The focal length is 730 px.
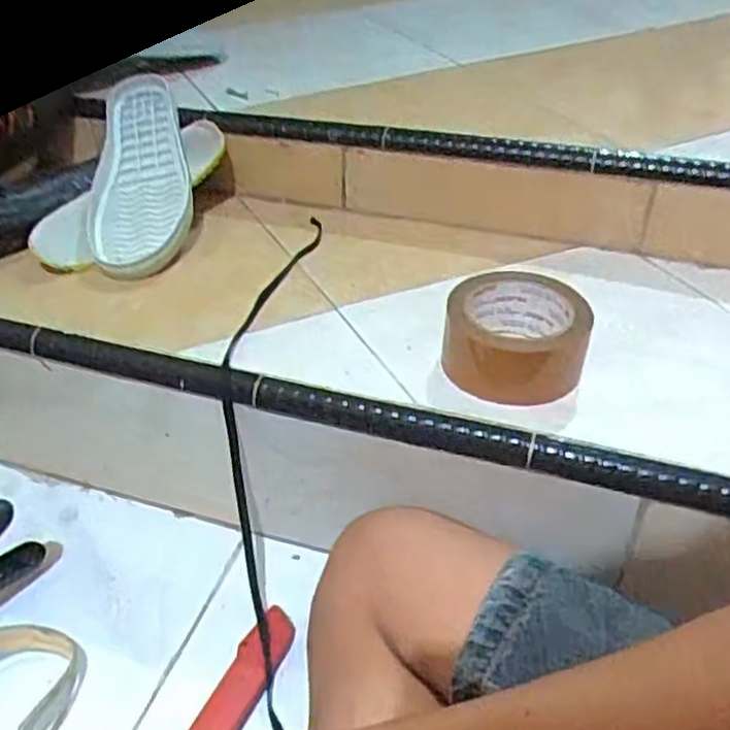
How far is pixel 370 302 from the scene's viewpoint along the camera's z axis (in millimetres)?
615

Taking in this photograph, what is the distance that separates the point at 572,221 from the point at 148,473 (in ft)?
1.474

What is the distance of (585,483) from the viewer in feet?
1.592

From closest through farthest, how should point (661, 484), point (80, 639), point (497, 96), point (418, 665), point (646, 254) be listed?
point (418, 665) → point (661, 484) → point (80, 639) → point (646, 254) → point (497, 96)

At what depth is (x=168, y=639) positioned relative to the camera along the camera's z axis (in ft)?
1.824

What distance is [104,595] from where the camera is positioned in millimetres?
582

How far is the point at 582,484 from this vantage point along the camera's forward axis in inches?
19.12

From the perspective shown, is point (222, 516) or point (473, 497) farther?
point (222, 516)

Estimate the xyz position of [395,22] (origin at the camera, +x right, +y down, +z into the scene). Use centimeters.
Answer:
(3.5, -39.6, 84.5)

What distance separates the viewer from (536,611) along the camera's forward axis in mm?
421

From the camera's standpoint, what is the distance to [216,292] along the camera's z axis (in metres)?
0.634

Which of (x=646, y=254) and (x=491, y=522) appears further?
(x=646, y=254)

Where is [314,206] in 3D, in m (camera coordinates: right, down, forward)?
(-0.051, -0.162, 0.752)

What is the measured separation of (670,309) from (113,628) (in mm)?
521

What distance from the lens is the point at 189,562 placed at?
59.3 centimetres

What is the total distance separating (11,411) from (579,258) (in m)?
0.530

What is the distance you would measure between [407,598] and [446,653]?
4.0cm

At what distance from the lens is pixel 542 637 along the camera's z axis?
16.12 inches

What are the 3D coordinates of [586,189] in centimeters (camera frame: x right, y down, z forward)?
(20.4, -16.2, 67.7)

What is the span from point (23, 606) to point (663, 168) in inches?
25.80

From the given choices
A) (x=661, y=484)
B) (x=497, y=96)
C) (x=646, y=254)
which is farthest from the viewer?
(x=497, y=96)

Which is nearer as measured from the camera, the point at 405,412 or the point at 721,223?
the point at 405,412

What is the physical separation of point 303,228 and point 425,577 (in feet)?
1.286
